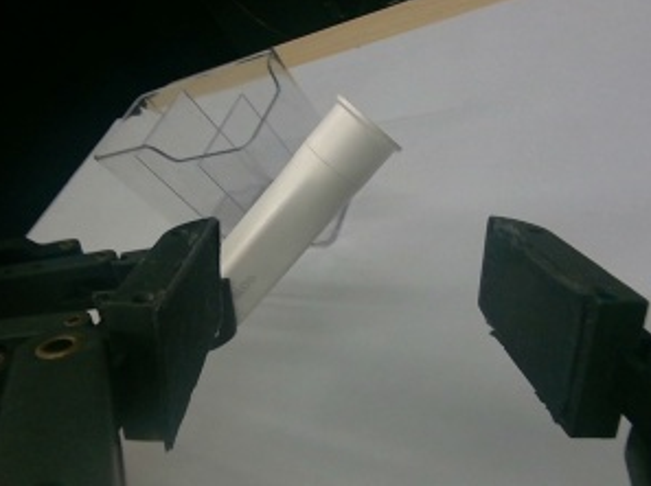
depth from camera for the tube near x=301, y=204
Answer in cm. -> 15.2 cm
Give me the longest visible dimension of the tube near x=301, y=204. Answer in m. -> 0.068 m
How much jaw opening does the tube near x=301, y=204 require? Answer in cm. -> 2.3 cm
